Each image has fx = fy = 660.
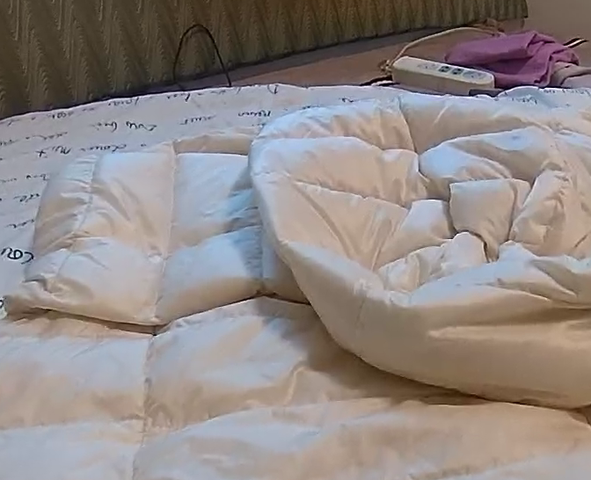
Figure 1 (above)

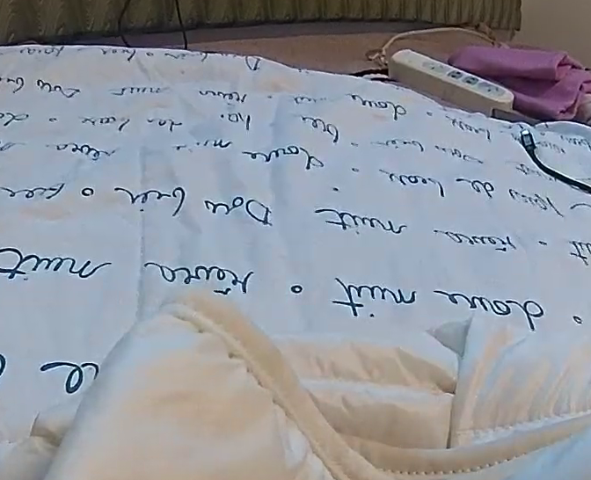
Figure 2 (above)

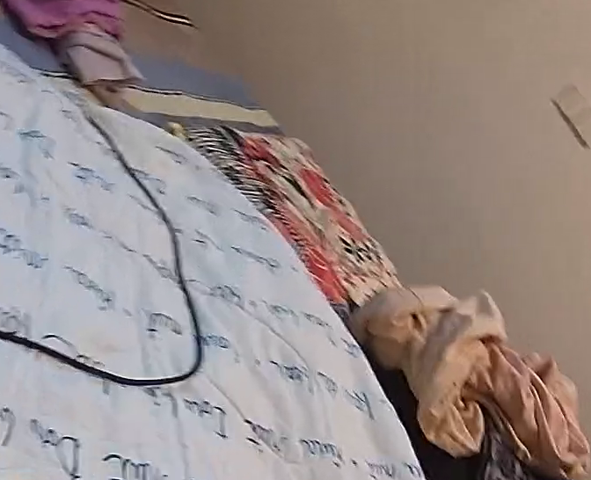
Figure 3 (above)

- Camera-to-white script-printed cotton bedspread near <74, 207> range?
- roughly 47.0 cm
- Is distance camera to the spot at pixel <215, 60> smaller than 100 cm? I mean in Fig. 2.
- yep
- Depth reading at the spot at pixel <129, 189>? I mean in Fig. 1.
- roughly 38.0 cm
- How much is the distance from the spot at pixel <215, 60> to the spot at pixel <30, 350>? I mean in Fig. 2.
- roughly 38.3 cm
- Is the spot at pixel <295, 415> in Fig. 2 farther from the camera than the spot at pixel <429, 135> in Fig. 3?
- nope
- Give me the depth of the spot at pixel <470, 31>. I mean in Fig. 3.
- roughly 189.4 cm
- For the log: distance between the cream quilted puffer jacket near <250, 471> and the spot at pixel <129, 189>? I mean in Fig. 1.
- roughly 22.5 cm
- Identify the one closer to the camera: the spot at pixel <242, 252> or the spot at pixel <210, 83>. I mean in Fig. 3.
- the spot at pixel <242, 252>
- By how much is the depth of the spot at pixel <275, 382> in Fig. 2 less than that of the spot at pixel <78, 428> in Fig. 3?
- 18.8 cm
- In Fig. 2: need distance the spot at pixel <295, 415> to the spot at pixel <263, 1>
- roughly 110.0 cm
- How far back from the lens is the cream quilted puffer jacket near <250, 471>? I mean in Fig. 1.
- roughly 19.9 cm
